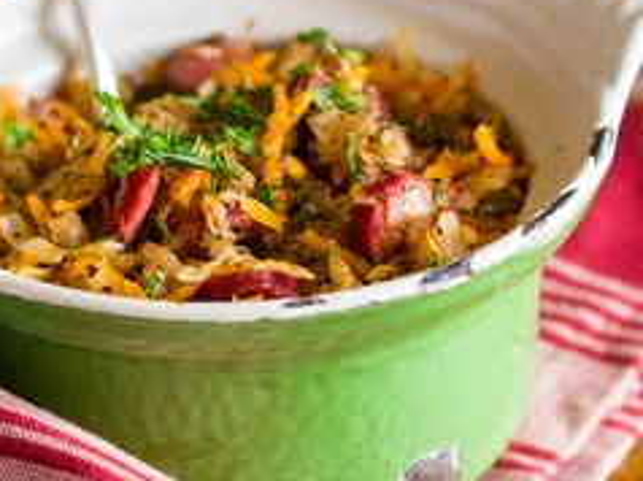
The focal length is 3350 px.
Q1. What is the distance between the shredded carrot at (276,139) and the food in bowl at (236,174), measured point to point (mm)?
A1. approximately 15mm

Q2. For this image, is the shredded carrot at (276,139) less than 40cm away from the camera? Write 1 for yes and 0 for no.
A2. 0

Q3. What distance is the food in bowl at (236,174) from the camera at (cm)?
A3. approximately 73.7cm

